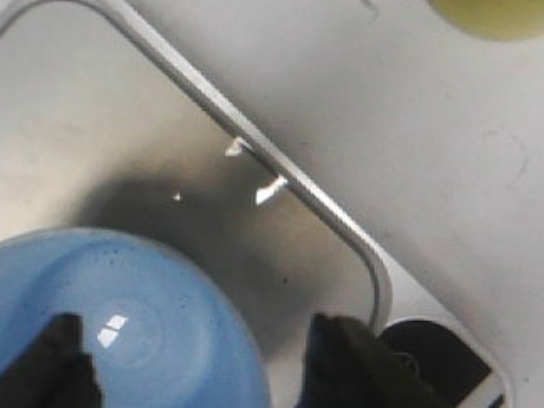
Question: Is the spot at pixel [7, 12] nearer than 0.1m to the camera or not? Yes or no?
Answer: No.

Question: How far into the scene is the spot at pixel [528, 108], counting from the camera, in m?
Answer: 0.273m.

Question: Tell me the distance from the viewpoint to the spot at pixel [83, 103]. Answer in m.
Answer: 0.230m.

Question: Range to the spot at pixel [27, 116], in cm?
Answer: 22.9cm.

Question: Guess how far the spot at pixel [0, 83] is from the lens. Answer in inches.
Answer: 9.0in.

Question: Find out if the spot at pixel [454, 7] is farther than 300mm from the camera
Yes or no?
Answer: No.

